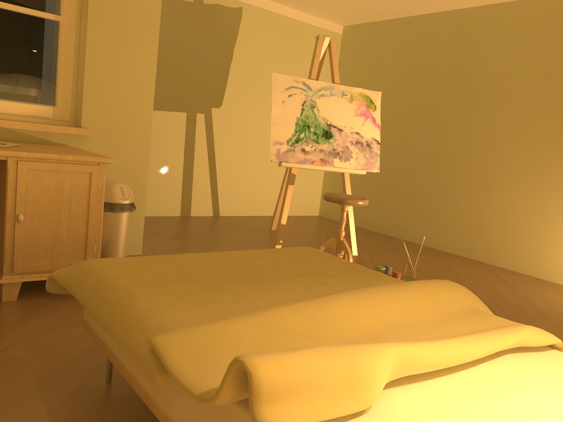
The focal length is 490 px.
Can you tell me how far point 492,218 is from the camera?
455cm

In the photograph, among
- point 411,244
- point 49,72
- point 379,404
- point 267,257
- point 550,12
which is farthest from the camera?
point 411,244

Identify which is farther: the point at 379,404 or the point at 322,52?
the point at 322,52

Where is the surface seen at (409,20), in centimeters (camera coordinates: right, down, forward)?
(139, -206, 528)

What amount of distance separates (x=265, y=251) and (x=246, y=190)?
3.53 meters

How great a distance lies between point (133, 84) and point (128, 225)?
3.02 ft

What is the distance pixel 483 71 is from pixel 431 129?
2.43 ft

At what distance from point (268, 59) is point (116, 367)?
180 inches

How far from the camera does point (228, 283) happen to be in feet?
5.27

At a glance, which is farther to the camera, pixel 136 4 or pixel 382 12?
pixel 382 12

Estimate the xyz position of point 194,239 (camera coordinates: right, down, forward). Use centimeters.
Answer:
(-73, 24, 412)

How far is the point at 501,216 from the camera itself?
4.49 meters

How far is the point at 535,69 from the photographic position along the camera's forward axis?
4253 millimetres

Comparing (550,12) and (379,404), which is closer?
(379,404)

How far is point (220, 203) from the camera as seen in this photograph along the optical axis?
17.8 ft

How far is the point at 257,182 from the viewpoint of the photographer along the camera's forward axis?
568 centimetres

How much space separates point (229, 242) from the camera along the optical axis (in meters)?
4.19

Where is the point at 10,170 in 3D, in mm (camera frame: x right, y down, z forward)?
(-1240, -185, 2228)

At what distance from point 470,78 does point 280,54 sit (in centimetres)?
208

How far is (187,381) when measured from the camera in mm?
972

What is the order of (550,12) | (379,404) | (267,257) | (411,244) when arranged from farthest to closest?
(411,244)
(550,12)
(267,257)
(379,404)

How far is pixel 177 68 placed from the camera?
4827 mm

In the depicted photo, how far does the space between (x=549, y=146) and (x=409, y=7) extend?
78.5 inches
